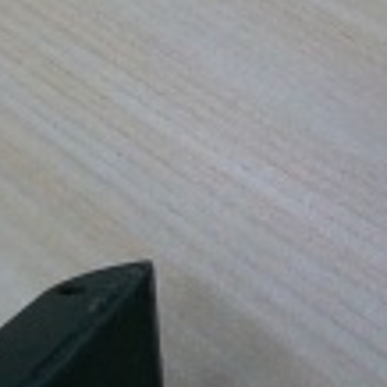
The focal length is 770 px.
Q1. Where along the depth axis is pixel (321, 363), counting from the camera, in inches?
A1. 4.1 in

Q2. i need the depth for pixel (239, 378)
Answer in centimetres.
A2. 10.5 cm

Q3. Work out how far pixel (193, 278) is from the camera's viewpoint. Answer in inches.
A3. 4.5 in

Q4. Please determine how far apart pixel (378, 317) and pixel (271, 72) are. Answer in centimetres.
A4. 4.8 cm

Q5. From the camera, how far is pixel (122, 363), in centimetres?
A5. 8.1 cm

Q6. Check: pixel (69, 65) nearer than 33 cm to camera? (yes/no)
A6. yes

